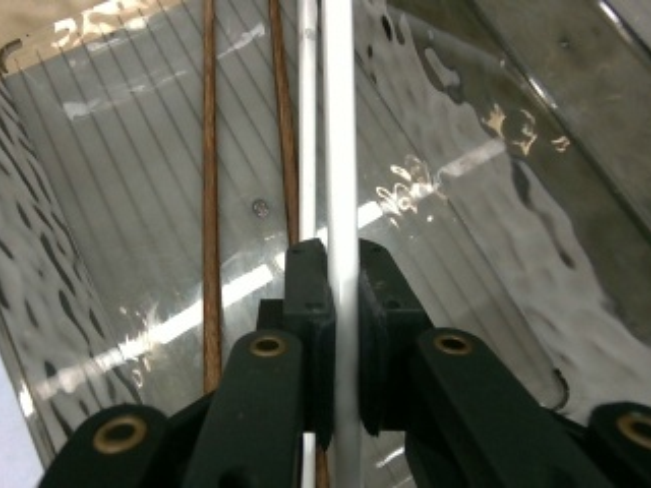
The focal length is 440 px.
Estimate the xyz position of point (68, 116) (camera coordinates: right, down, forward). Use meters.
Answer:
(-0.114, -0.056, 0.188)

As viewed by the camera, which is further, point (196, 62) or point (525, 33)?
point (196, 62)

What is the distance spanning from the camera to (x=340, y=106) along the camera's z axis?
0.299 ft

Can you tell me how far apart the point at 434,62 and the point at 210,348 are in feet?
0.441

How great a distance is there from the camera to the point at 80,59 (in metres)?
0.195

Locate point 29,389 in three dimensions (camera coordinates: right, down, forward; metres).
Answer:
(-0.067, 0.033, 0.095)

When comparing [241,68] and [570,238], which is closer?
[570,238]

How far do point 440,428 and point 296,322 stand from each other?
0.029 meters

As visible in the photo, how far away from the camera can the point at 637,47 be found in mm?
133

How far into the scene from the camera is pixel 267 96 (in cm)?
19.9

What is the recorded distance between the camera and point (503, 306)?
0.186m

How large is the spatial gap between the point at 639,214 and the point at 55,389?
0.511ft

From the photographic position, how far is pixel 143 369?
0.540ft

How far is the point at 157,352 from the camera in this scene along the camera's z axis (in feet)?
0.547

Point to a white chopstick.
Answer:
(338, 153)

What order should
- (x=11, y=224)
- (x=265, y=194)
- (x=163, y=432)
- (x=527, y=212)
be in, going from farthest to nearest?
(x=265, y=194) → (x=527, y=212) → (x=11, y=224) → (x=163, y=432)

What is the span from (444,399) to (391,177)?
14.2 centimetres

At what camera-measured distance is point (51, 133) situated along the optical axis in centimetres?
18.5
